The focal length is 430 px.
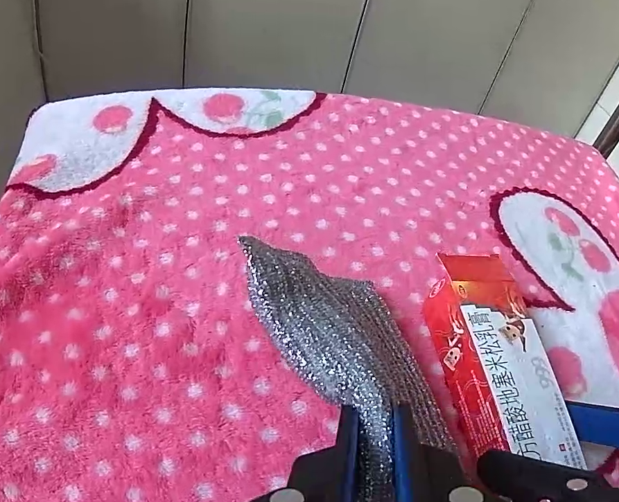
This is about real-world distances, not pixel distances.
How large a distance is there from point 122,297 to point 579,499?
0.203 metres

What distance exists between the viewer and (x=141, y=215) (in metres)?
0.225

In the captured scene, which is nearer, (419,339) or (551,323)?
(419,339)

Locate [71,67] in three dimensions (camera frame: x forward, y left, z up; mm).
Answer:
(872, 601, 468)

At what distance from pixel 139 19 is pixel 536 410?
1.032 metres

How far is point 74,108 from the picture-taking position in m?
0.275

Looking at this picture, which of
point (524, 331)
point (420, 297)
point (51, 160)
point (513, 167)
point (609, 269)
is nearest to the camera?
point (524, 331)

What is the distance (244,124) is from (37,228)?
0.153 meters

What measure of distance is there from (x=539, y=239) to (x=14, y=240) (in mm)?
333

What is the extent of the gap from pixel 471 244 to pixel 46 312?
24.1 cm

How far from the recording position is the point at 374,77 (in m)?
1.017

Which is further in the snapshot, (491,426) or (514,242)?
(514,242)

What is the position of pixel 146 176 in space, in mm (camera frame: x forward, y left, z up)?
(247, 100, 47)

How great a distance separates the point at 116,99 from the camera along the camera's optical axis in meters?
0.285

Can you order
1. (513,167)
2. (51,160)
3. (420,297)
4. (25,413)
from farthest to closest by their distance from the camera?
(513,167)
(51,160)
(420,297)
(25,413)

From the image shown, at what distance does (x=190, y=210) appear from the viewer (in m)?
0.234

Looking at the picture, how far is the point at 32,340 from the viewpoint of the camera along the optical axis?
0.165 metres

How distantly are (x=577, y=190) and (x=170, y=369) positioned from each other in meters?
0.348

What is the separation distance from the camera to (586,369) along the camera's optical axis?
0.657 ft

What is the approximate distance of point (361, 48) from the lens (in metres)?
0.954

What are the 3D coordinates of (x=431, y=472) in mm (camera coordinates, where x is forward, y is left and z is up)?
(81, -26, -48)

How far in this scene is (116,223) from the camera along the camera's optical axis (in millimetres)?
217

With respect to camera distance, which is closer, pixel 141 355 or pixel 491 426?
pixel 491 426
